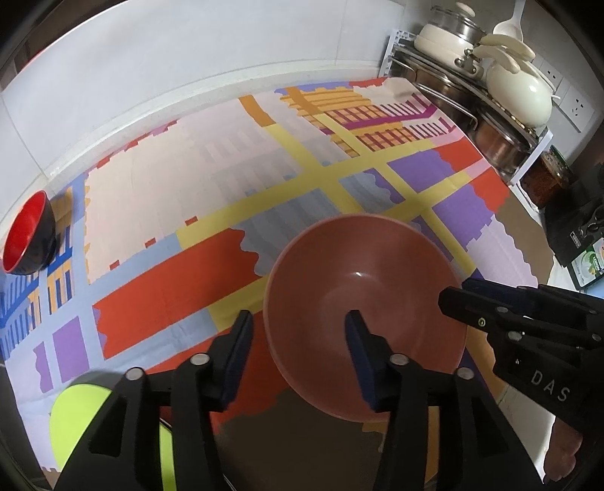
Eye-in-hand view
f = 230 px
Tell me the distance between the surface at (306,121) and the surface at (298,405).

approximately 34.6 cm

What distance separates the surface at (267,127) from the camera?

approximately 28.6 cm

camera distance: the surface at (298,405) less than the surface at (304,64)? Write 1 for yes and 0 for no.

1

